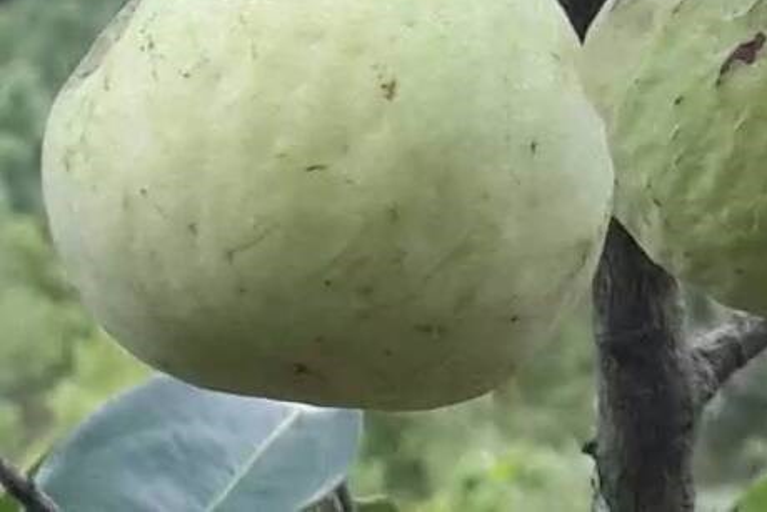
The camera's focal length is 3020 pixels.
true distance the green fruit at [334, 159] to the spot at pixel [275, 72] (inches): 0.5
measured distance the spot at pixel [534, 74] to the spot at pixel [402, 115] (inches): 0.8
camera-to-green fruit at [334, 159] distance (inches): 15.3
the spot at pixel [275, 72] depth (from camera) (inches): 15.4
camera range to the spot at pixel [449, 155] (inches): 15.5
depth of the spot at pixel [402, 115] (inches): 15.4
